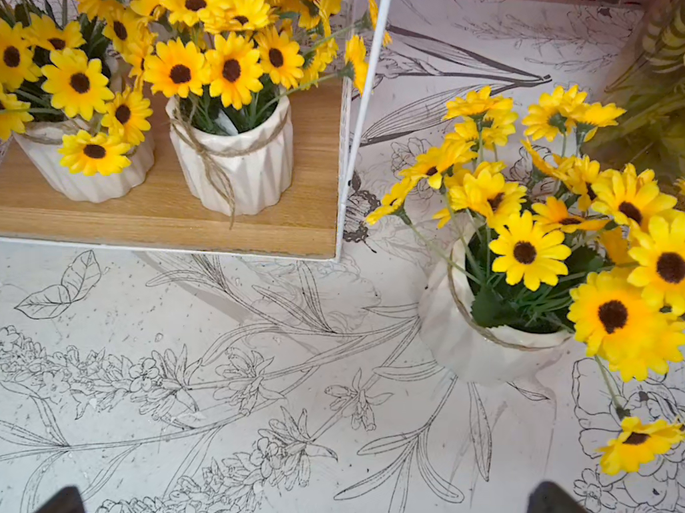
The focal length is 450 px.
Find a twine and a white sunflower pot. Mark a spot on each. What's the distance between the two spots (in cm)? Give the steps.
Twine: pixel (213, 170), depth ≈ 30.1 cm
White sunflower pot: pixel (253, 156), depth ≈ 29.2 cm
Difference in the image plane ≈ 2.9 cm
Depth difference = 30.1 − 29.2 = 0.9 cm
Distance = √(difference in the image plane² + depth difference²) = √(2.9² + 0.9²) = 3.0 cm
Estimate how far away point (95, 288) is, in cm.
34.7
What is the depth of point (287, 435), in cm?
30.1
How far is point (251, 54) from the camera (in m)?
0.238
